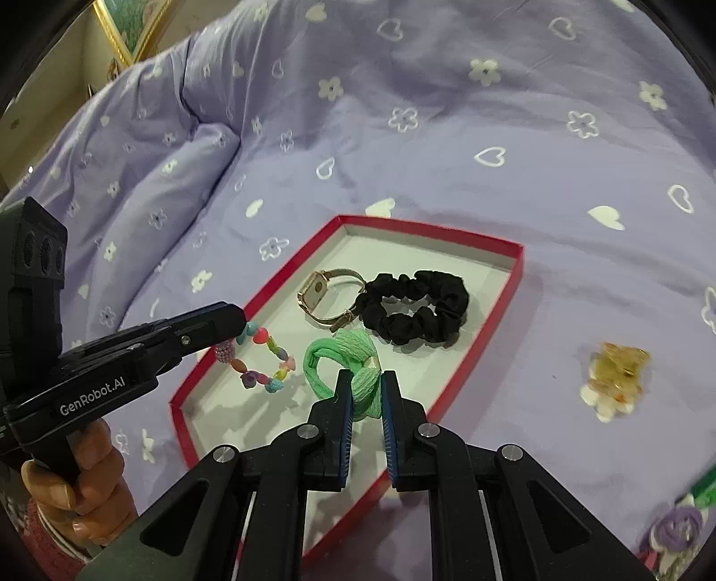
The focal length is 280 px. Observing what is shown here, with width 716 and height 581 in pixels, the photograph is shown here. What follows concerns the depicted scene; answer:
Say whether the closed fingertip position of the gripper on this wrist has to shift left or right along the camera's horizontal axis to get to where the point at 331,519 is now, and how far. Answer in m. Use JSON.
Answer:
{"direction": "left", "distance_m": 0.021}

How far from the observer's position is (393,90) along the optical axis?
302 mm

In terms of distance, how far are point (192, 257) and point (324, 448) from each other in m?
0.493

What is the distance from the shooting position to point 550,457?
11.0cm

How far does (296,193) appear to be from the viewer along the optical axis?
15.18 inches

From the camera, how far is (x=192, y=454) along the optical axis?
0.592 feet

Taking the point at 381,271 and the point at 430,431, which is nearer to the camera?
the point at 430,431

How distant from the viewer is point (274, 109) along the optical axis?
16.39 inches

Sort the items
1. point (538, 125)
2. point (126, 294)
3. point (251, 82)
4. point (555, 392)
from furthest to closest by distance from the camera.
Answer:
point (126, 294), point (251, 82), point (538, 125), point (555, 392)

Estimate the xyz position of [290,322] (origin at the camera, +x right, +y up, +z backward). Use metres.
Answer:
(-0.071, -0.016, -0.260)

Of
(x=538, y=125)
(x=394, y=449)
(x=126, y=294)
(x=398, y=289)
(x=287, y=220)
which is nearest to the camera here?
(x=394, y=449)

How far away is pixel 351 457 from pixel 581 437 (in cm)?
14.3

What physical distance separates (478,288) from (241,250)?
31.8 cm

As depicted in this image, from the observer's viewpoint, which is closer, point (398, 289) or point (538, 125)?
point (398, 289)

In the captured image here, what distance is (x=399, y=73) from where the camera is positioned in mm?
279

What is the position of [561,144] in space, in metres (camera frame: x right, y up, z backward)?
(0.222, 0.183, -0.209)

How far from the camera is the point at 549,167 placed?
0.208 m

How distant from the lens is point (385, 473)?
12.0 centimetres

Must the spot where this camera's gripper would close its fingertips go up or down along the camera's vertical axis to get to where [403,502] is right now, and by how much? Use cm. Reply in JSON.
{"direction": "down", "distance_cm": 7.5}

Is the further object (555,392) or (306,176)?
(306,176)

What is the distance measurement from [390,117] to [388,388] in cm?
37.4

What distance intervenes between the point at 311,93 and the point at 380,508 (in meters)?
0.532

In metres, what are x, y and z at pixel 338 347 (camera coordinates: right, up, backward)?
(-0.012, -0.020, -0.132)

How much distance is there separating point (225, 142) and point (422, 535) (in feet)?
2.521

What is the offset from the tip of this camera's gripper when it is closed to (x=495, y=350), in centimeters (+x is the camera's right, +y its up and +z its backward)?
(8.4, 0.8, -3.4)

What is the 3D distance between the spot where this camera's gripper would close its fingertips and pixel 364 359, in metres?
0.013

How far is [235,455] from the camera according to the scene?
0.202 ft
